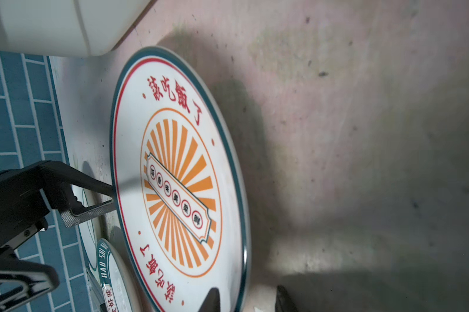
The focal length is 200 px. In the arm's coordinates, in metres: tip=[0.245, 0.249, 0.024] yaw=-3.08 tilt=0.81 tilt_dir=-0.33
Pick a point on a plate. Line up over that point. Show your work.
Plate: pixel (178, 181)
Going straight down, the gripper lands at: (242, 294)
Error right in the image ≈ -0.066 m
Error up in the image ≈ 0.042 m
Image right, in the arm's axes = (cos(yaw), sin(yaw)) = (cos(-3.08), sin(-3.08)) = (-0.998, -0.062)
Image up, in the arm's axes = (-sin(yaw), cos(yaw)) = (0.062, -0.998)
Move = error right × image right + error up × image up = -0.066 × (-0.998, -0.062) + 0.042 × (0.062, -0.998) = (0.068, -0.038) m
New position = tip + move = (0.245, 0.249) + (0.068, -0.038) = (0.313, 0.211) m
Distance to move = √(0.068² + (-0.038)²) = 0.078 m
Lined up before the move (within 0.02 m)? 0.078 ≥ 0.02, so no
